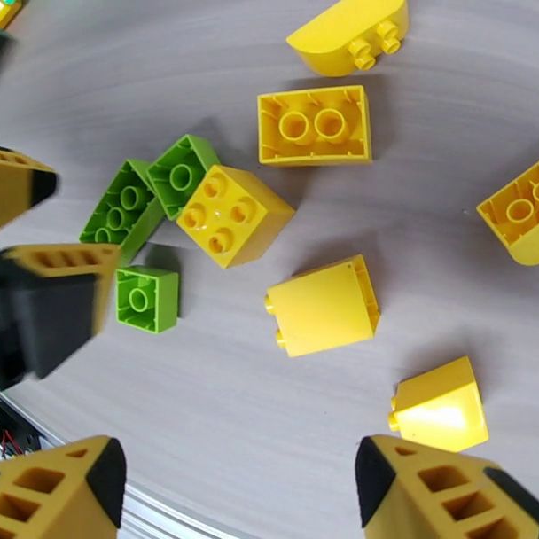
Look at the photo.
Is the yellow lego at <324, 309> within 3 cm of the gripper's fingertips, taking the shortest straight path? no
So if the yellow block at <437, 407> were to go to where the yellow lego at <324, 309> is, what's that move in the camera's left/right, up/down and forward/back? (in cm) left by 4.8, up by 4.1, forward by 1.6
